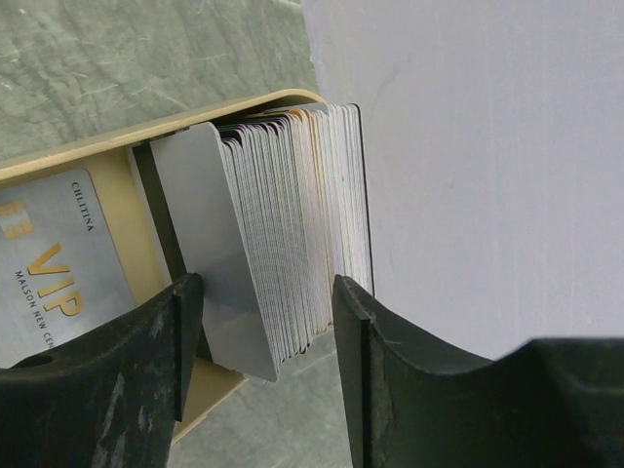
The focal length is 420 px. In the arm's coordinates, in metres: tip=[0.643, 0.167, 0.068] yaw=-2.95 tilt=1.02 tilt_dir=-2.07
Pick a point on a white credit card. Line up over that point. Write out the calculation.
White credit card: at (13, 249)
Where the gripper would land: (267, 284)
Offset right in the picture ≈ -0.065 m
Offset up in the picture ≈ 0.015 m
Picture right, in the arm's axes = (cos(yaw), sin(yaw)) = (cos(-2.95), sin(-2.95)) = (-0.982, -0.190)
Picture up, in the arm's axes = (-sin(yaw), cos(yaw)) = (0.190, -0.982)
Move = offset right × picture right + offset up × picture up = -0.065 × (-0.982, -0.190) + 0.015 × (0.190, -0.982) = (0.067, -0.002) m
Goal = tip + move = (0.643, 0.167) + (0.067, -0.002) = (0.710, 0.165) m
Length of the move = √(0.067² + (-0.002)²) = 0.067 m
Lined up already (within 0.02 m)? 0.067 ≥ 0.02, so no
